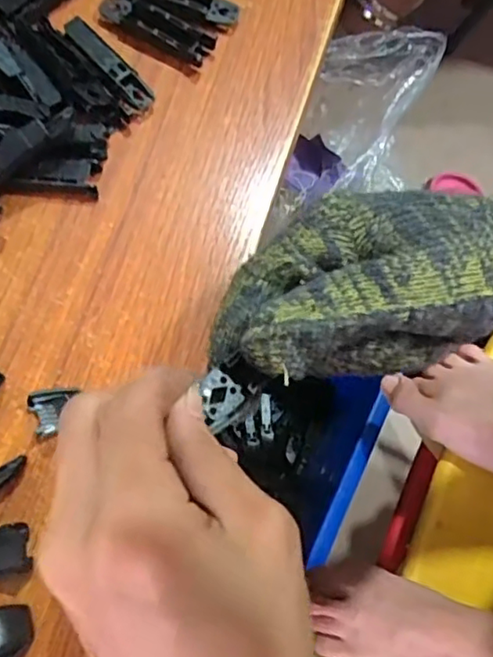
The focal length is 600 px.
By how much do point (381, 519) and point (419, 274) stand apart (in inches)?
27.67

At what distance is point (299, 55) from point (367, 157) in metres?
0.466

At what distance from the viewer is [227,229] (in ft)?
0.952

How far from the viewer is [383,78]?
78.6 centimetres

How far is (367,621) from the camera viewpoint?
0.417m

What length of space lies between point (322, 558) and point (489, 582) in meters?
0.133

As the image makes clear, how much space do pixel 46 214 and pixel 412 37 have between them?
26.48 inches

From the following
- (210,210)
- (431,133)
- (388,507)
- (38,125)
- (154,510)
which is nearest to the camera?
(154,510)

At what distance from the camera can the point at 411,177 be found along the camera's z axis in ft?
3.189

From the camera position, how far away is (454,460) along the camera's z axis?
0.472 meters

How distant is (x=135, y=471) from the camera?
14.8cm

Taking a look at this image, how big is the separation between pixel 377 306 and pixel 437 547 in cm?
31.6

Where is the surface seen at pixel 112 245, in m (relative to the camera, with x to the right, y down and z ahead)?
(-0.064, -0.040, 0.281)

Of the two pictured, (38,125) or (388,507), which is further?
(388,507)

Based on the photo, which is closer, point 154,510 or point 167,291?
point 154,510

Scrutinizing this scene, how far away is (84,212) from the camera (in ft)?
0.936

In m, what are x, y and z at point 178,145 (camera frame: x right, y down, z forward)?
(-0.034, -0.092, 0.297)

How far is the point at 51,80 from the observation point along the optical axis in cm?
29.0

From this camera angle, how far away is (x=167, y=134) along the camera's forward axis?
299 mm

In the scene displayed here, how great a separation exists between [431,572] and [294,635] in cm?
33.7

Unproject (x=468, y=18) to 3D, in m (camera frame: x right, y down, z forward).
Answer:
(0.359, -0.504, 0.982)

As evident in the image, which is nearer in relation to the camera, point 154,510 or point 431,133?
point 154,510

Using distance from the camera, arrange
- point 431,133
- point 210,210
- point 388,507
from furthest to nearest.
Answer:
point 431,133
point 388,507
point 210,210
